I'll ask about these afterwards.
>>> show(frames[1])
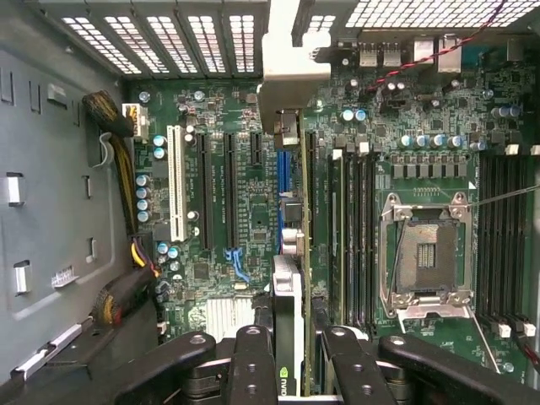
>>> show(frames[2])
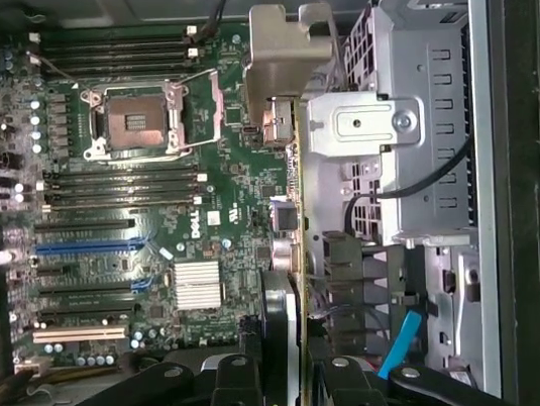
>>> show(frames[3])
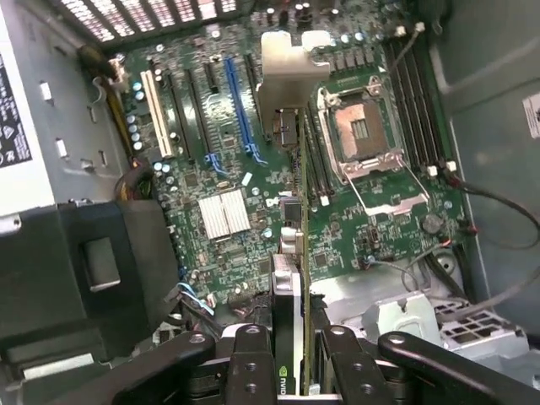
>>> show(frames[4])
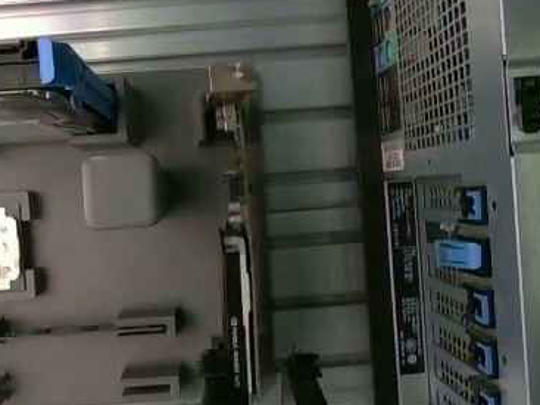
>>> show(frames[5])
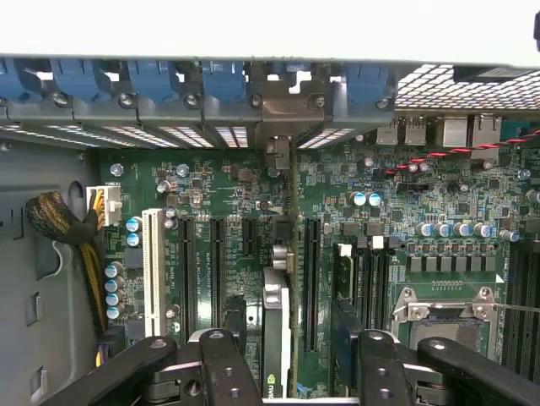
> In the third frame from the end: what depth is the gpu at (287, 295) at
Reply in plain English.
The camera is 5.2 inches from the gpu at (287, 295).
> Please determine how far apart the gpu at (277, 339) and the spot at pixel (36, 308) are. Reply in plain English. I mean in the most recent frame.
Just about 4.7 inches.
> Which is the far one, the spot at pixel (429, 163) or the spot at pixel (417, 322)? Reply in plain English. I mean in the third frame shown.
The spot at pixel (429, 163), by depth.
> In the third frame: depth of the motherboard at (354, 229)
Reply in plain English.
Approximately 13.9 inches.
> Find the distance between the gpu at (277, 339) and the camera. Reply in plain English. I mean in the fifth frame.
The camera is 5.9 inches from the gpu at (277, 339).
